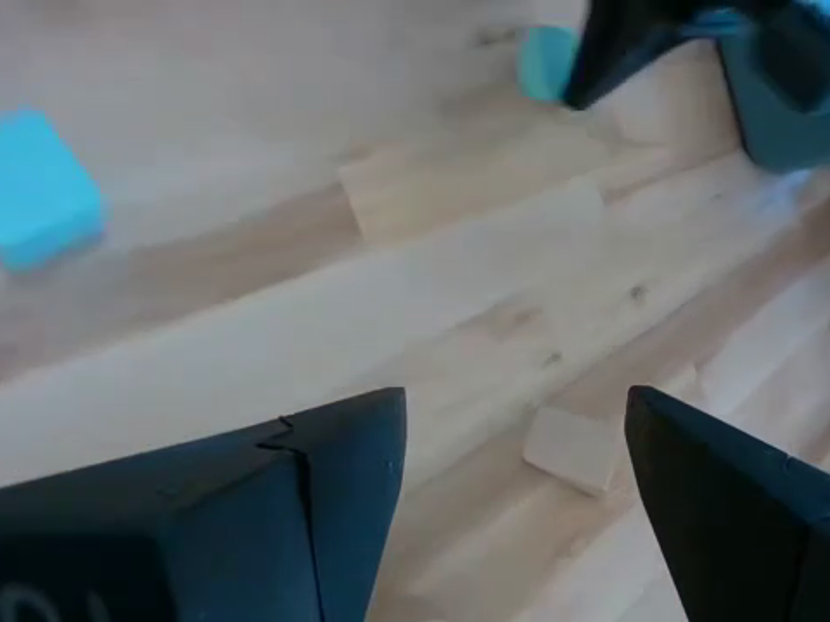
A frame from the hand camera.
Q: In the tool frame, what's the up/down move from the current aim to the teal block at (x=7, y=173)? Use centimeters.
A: up: 4.1 centimetres
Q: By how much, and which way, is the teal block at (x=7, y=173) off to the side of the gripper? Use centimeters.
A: left: 12.8 centimetres
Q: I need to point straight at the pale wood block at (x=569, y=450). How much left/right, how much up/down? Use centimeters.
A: right: 3.8 centimetres, down: 9.2 centimetres
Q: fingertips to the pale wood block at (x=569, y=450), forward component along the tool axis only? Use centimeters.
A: about 12.8 centimetres
